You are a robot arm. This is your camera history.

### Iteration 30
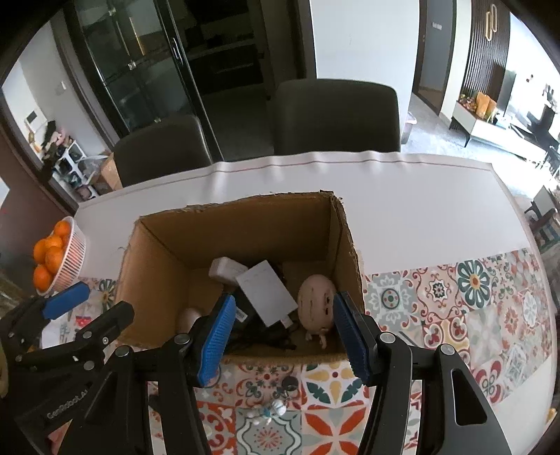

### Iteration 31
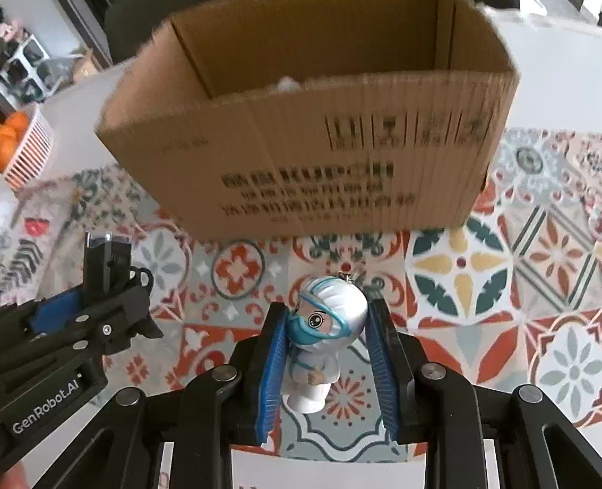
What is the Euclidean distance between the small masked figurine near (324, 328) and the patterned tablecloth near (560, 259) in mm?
231 mm or so.
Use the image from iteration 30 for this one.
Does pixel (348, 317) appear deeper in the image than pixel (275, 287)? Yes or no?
No
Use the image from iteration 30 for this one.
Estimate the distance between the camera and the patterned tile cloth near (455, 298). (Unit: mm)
That's 261 mm.
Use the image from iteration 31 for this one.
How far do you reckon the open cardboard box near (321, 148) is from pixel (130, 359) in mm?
About 253 mm.
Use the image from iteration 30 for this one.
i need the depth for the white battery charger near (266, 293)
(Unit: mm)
That's 263 mm.
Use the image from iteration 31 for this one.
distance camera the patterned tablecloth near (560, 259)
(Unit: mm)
The camera is 210 mm from the patterned tablecloth near (560, 259).
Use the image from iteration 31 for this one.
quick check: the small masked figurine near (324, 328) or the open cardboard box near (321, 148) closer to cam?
The closer one is the small masked figurine.
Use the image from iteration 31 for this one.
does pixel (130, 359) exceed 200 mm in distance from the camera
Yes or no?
Yes
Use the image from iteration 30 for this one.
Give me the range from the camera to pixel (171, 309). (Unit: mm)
About 267 mm.
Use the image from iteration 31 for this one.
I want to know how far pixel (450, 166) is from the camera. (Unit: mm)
It's roughly 164 mm from the lens.
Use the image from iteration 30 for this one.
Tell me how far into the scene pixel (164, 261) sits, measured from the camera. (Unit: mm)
It's roughly 268 mm from the lens.
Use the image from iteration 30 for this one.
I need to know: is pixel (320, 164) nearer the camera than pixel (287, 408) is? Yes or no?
No
